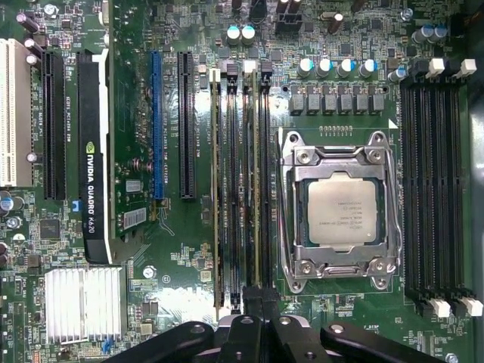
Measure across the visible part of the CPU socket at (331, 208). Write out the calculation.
Actual size ≈ 7.7 cm
Edges: (277, 211), (395, 206)
Apparent size = sqrt((395 - 277)^2 + (211 - 206)^2) = 118 px
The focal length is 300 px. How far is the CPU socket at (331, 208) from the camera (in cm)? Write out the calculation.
Depth = focal length * actual size / apparent size = 300 * 7.7 / 118 = 19.6 cm
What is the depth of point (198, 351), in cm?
10.1
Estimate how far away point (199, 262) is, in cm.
19.0
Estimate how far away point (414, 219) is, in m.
0.194
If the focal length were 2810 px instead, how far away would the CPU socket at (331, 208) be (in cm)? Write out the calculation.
Depth = focal length * actual size / apparent size = 2810 * 7.7 / 118 = 183.4 cm
